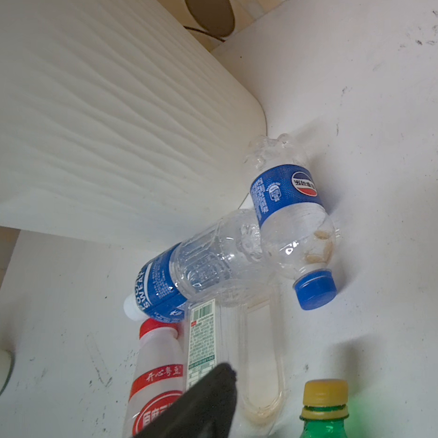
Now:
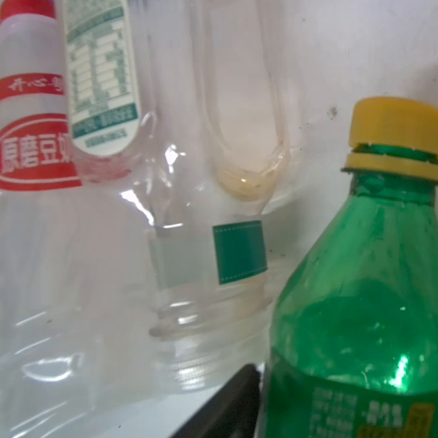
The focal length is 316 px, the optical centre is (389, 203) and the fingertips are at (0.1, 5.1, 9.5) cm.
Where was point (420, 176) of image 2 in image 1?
[335, 417]
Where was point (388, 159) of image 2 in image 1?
[317, 413]
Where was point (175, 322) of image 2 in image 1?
out of view
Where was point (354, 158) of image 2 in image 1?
[304, 413]
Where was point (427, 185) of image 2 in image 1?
[339, 419]
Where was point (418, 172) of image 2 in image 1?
[334, 416]
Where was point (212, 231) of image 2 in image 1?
out of view
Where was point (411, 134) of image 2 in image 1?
[329, 399]
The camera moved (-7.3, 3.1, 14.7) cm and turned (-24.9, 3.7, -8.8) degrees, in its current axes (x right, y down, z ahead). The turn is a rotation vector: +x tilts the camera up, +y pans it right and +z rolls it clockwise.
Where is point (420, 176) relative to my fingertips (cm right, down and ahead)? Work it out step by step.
In image 1: (335, 417)
Lens distortion: small
Corrected for the turn = (335, 417) rotated by (24.9, -3.7, 8.8) degrees = (306, 246)
Disparity in x = 306 - 420 = -114 px
Pixels from centre = 306 - 389 = -83 px
Depth = (focal length * move right - pixels from centre * move ahead) / disparity = (316 * (-7.3) - (-83) * 14.7) / (-114) = (-2306.8 - (-1220.1)) / (-114) = -1086.7 / (-114) = 9.5 cm
Right of the camera = (x - centre x) * depth / focal length = (420 - 389) * 9.5 / 316 = 0.9 cm
Down from the camera = (y - centre y) * depth / focal length = (176 - 203) * 9.5 / 316 = -0.8 cm
From the fingertips = (right, down, depth) - fingertips = (0.9, -0.8, 9.5) - (0.1, 5.1, 9.5) = (0.8, -5.9, 0.0) cm
Would closing now pinch that exact spot? no
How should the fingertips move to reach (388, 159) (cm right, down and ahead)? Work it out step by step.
In image 1: (317, 413)
Lens distortion: small
Corrected for the turn = (317, 413) rotated by (24.9, -3.7, 8.8) degrees = (290, 241)
Disparity in x = 290 - 388 = -98 px
Pixels from centre = 290 - 389 = -99 px
Depth = (focal length * move right - pixels from centre * move ahead) / disparity = (316 * (-7.3) - (-99) * 14.7) / (-98) = (-2306.8 - (-1455.3)) / (-98) = -851.5 / (-98) = 8.7 cm
Right of the camera = (x - centre x) * depth / focal length = (388 - 389) * 8.7 / 316 = 0.0 cm
Down from the camera = (y - centre y) * depth / focal length = (159 - 203) * 8.7 / 316 = -1.2 cm
From the fingertips = (right, down, depth) - fingertips = (0.0, -1.2, 8.7) - (0.1, 5.1, 9.5) = (-0.1, -6.3, -0.8) cm
Would closing now pinch that exact spot? no
